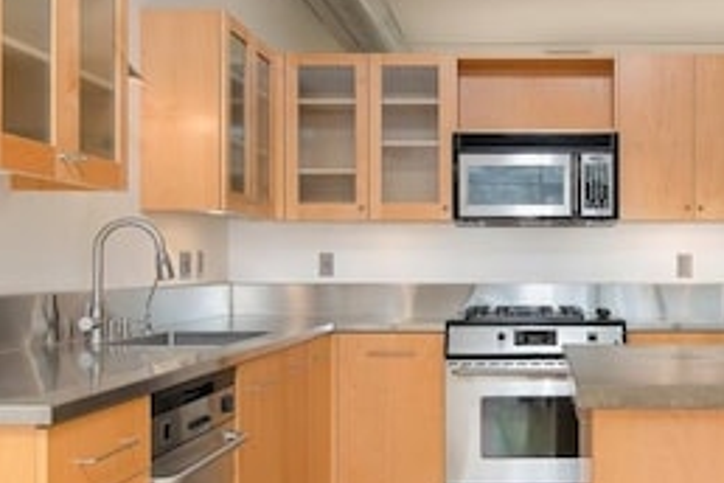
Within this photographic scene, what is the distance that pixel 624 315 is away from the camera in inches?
179

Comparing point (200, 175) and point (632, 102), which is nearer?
point (200, 175)

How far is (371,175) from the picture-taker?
448 centimetres

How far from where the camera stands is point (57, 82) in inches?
92.7

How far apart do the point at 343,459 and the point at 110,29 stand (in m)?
2.17

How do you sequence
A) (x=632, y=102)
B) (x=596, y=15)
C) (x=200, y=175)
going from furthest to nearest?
(x=596, y=15) > (x=632, y=102) > (x=200, y=175)

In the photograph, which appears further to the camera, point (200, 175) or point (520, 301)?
point (520, 301)

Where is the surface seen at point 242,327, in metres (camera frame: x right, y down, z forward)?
(-0.50, 0.38, 4.35)

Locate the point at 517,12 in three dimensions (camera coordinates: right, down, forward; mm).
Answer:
(1074, -1564, 6373)

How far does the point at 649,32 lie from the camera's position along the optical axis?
6.71 m

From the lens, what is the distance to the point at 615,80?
4.33 m

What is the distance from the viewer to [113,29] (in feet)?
8.93

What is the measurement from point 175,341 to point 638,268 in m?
2.39

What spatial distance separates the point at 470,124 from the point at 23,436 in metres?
3.17

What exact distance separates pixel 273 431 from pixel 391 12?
365 centimetres

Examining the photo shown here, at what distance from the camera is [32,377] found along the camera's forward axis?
7.08ft

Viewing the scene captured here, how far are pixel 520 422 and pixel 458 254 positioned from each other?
3.69ft

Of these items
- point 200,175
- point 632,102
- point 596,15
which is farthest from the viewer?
point 596,15

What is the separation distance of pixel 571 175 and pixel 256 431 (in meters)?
1.98

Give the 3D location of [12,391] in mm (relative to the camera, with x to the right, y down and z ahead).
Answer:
(-640, 280, 1921)

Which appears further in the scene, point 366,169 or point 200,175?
point 366,169

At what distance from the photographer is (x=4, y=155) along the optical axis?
2.11m

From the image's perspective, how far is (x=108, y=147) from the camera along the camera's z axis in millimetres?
2684
